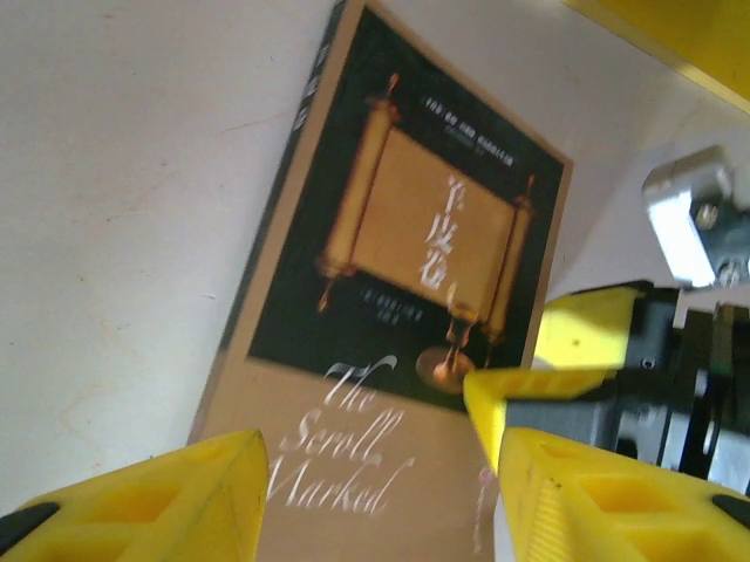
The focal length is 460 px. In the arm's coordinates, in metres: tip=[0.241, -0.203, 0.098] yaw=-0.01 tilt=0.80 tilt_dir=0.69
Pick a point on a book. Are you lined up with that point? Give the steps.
Book: at (394, 280)
Where the gripper would land, going straight down: (250, 396)
Offset right in the image: about 0.058 m
Offset up in the image: about 0.038 m
Image right, in the arm's axes = (cos(yaw), sin(yaw)) = (cos(-0.01), sin(-0.01)) = (1.000, -0.010)
Image up, in the arm's axes = (-sin(yaw), cos(yaw)) = (0.010, 1.000)
Move = offset right * image right + offset up * image up = 0.058 * (1.000, -0.010) + 0.038 * (0.010, 1.000) = (0.058, 0.037) m
Goal = tip + move = (0.241, -0.203) + (0.058, 0.037) = (0.299, -0.166) m
Length of the move = sqrt(0.058^2 + 0.037^2) = 0.069 m
Lined up (within 0.02 m)? 0.069 >= 0.02, so no
